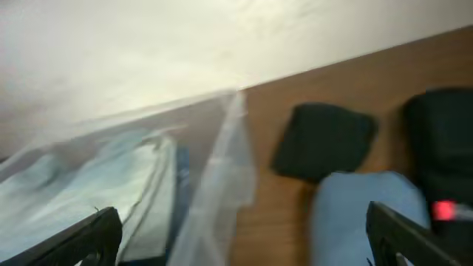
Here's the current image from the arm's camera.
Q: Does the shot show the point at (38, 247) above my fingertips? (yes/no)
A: No.
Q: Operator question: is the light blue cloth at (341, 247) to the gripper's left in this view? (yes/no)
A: no
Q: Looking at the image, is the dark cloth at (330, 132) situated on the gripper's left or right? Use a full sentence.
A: To grasp the dark cloth at (330, 132), the jaws have to slide right.
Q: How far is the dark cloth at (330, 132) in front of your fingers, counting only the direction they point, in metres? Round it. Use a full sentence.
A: Counting only the direction the gripper points, the dark cloth at (330, 132) is ahead of the jaw tips by 0.21 m.
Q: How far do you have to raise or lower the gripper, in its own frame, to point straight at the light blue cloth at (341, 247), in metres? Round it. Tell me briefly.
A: You'd move 0.10 m down.
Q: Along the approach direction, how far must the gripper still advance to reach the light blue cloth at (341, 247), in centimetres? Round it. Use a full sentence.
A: The approach depth from the fingertips to the light blue cloth at (341, 247) is about 7 cm.
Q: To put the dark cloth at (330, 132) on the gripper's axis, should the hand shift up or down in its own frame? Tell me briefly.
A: The gripper should go down.
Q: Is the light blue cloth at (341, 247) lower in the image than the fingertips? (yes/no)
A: Yes.
